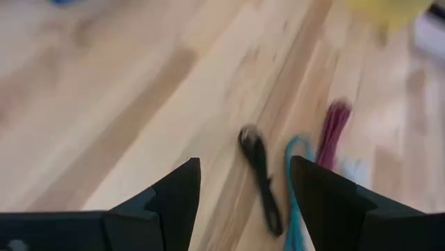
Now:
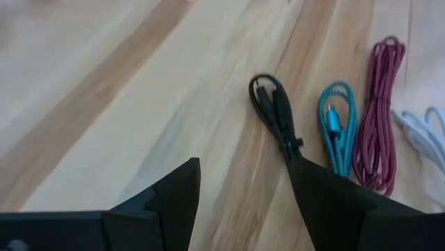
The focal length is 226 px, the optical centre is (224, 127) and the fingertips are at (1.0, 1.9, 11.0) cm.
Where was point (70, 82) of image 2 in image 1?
[108, 119]
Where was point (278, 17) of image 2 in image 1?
[263, 77]
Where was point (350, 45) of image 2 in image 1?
[314, 102]
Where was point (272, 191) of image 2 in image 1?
[249, 213]
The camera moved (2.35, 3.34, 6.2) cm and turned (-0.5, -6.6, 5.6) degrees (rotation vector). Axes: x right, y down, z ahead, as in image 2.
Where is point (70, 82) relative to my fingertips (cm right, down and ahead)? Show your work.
In image 1: (108, 119)
Lens distortion: small
Corrected for the turn = (108, 119) rotated by (0.5, 6.6, -5.6) degrees = (139, 127)
Shift in x = 139 - 70 = 69 px
Pixels from centre = 139 - 224 = -85 px
Depth = (focal length * move right - pixels from centre * move ahead) / shift = (226 * 2.35 - (-85) * 6.2) / 69 = (531.1 - (-527)) / 69 = 1058.1 / 69 = 15.3 cm
Right of the camera = (x - centre x) * depth / focal length = (70 - 224) * 15.3 / 226 = -10.4 cm
Down from the camera = (y - centre y) * depth / focal length = (82 - 127) * 15.3 / 226 = -3.0 cm
Offset = (right, down, depth) - fingertips = (-10.4, -3.0, 15.3) - (1.0, 1.9, 11.0) = (-11.4, -4.9, 4.3) cm
Between the fingers? no
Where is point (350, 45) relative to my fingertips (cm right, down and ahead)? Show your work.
In image 1: (314, 102)
Lens distortion: small
Corrected for the turn = (314, 102) rotated by (0.5, 6.6, -5.6) degrees = (343, 88)
Shift in y = 88 - 45 = 43 px
Pixels from centre = 88 - 127 = -39 px
Depth = (focal length * move down - pixels from centre * move ahead) / shift = (226 * 3.34 - (-39) * 6.2) / 43 = (754.84 - (-241.8)) / 43 = 996.64 / 43 = 23.2 cm
Right of the camera ≈ 13.1 cm
Down from the camera ≈ -8.5 cm
Offset = (right, down, depth) - fingertips = (13.1, -8.5, 23.2) - (1.0, 1.9, 11.0) = (12.1, -10.4, 12.2) cm
Between the fingers? no
